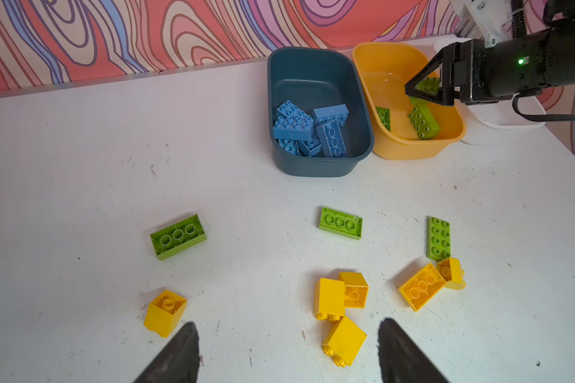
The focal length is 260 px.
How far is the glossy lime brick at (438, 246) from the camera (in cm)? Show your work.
Actual size ≈ 6.2 cm
Opposite edges: (438, 261), (439, 219)
Size in the image = sqrt((439 - 438)^2 + (261 - 219)^2) = 42 px
Depth = focal length * actual size / size in the image = 260 * 6.2 / 42 = 38.4 cm
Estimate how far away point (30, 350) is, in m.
0.289
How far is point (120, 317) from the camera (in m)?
0.314
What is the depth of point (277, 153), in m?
0.398
